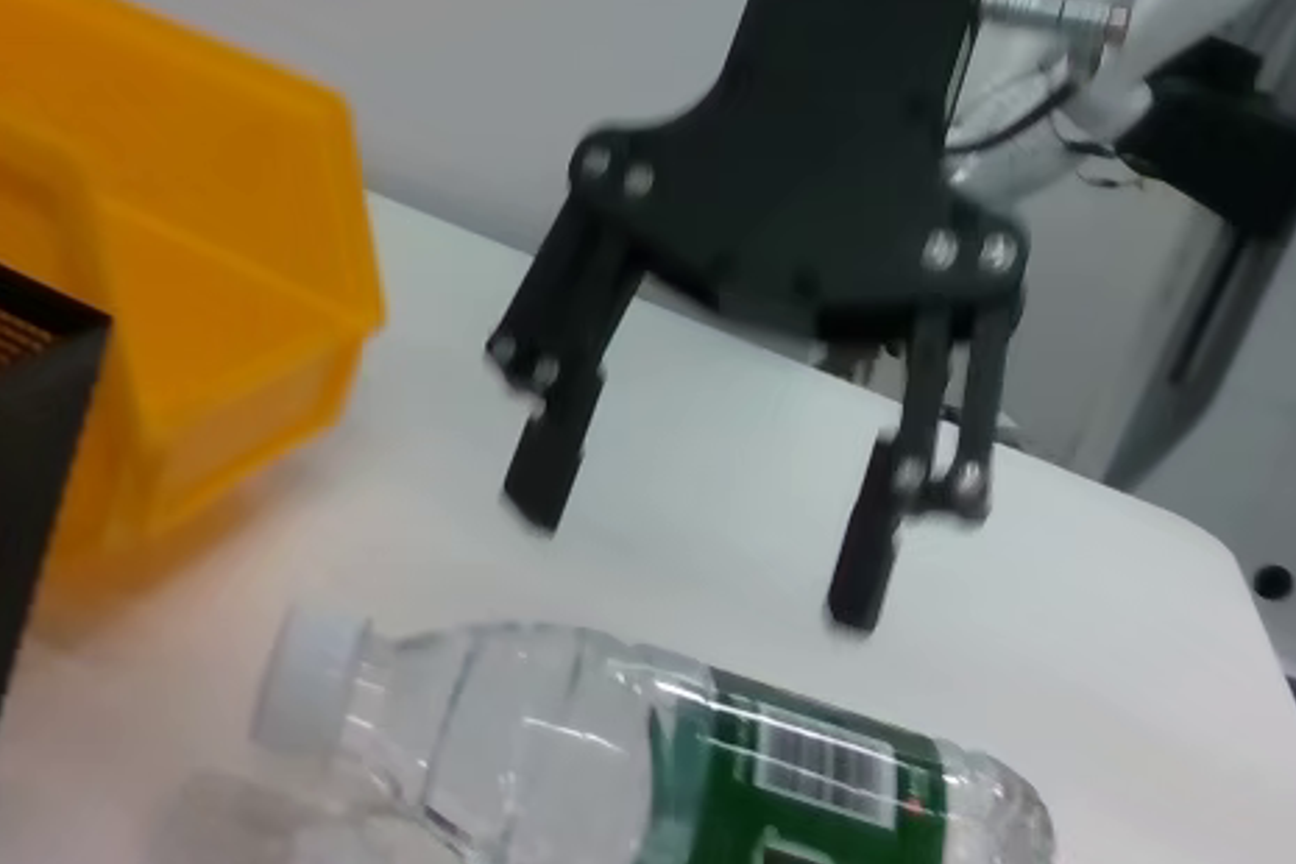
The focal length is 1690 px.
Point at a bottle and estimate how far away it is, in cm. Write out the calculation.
Pixel: (681, 762)
Edge pixels: (263, 746), (957, 746)
Span in pixels = 957 - 263 = 694 px
Real span ≈ 15.5 cm
Distance = focal length · real span / span in pixels = 1690 · 15.5 / 694 = 37.7 cm
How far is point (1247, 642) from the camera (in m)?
0.68
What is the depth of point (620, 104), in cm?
86.4
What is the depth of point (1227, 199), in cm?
197.0
